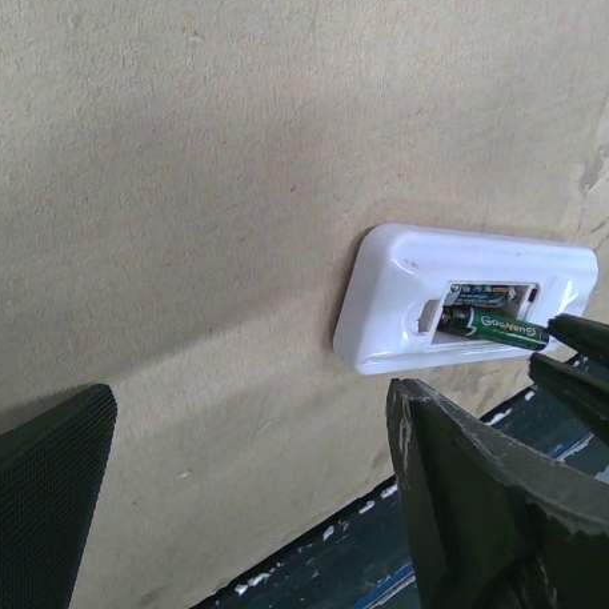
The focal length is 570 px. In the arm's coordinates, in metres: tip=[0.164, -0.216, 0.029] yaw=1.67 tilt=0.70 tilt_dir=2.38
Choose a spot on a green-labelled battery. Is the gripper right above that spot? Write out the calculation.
Green-labelled battery: pixel (465, 321)
Where the gripper would land: (217, 350)
Error right in the image ≈ 0.086 m
Error up in the image ≈ -0.005 m, ignoring height (the point only appears above the landing spot because of the viewpoint)
Image right, in the arm's axes = (cos(yaw), sin(yaw)) = (cos(1.67), sin(1.67)) = (-0.099, 0.995)
Image up, in the arm's axes = (-sin(yaw), cos(yaw)) = (-0.995, -0.099)
Move = error right × image right + error up × image up = 0.086 × (-0.099, 0.995) + (-0.005) × (-0.995, -0.099) = (-0.004, 0.086) m
Goal = tip + move = (0.164, -0.216) + (-0.004, 0.086) = (0.160, -0.130) m
Distance to move = √((-0.004)² + 0.086²) = 0.086 m
Lined up (within 0.02 m)? 0.086 ≥ 0.02, so no
